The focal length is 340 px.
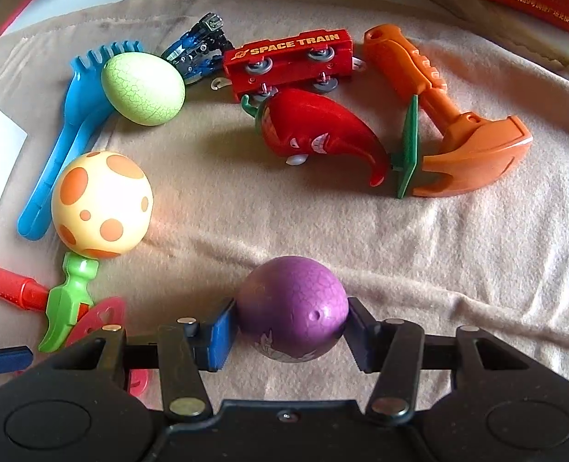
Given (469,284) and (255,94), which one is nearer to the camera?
(469,284)

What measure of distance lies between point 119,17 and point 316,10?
211 mm

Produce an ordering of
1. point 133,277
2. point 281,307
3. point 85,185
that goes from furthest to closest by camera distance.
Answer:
point 133,277 → point 85,185 → point 281,307

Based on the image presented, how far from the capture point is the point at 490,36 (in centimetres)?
20.6

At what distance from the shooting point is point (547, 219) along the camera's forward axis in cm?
16.4

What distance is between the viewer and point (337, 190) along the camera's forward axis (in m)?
0.187

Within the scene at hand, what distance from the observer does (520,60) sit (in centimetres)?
17.9

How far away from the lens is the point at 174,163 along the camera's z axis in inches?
8.17

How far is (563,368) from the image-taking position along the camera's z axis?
13.5cm

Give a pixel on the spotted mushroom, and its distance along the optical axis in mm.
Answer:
(102, 204), 149 mm

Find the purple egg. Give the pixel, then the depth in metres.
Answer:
(293,308), 0.108 metres

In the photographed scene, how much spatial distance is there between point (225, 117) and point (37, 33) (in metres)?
0.368

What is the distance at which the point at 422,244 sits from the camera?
0.171 m

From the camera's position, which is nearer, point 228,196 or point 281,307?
point 281,307

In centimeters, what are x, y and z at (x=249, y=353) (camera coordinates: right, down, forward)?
(-1.9, 6.5, 17.3)

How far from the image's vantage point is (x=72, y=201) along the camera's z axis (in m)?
0.144

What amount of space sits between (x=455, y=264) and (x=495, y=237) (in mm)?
31

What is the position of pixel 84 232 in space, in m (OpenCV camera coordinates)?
(-0.099, 0.001, 0.148)

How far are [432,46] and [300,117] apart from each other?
0.130 metres
